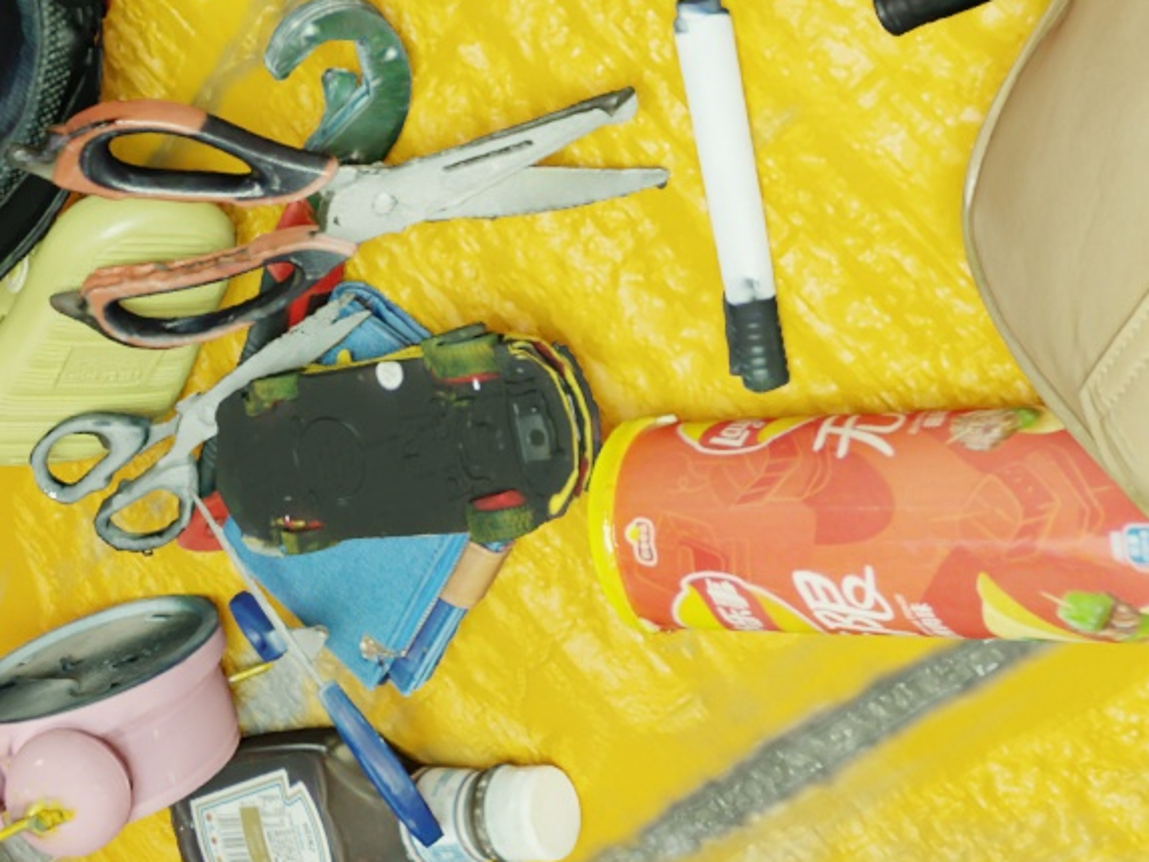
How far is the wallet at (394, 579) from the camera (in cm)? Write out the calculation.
Edges: (426, 330), (296, 619)
Actual size parallel to the image plane ≈ 12.1 cm
Size in pixels = sqrt((426 - 296)^2 + (619 - 330)^2) = 317 px
Focal length ≈ 1840 px
Depth = focal length * actual size / size in pixels = 1840 * 12.1 / 317 = 70.2 cm
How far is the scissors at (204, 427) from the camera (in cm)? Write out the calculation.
Edges: (32, 468), (371, 315)
Actual size parallel to the image plane ≈ 14.2 cm
Size in pixels = sqrt((371 - 32)^2 + (468 - 315)^2) = 372 px
Depth = focal length * actual size / size in pixels = 1840 * 14.2 / 372 = 70.2 cm
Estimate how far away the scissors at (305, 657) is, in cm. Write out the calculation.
Edges: (193, 502), (442, 838)
Actual size parallel to the image plane ≈ 15.9 cm
Size in pixels = sqrt((442 - 193)^2 + (838 - 502)^2) = 418 px
Depth = focal length * actual size / size in pixels = 1840 * 15.9 / 418 = 70.0 cm
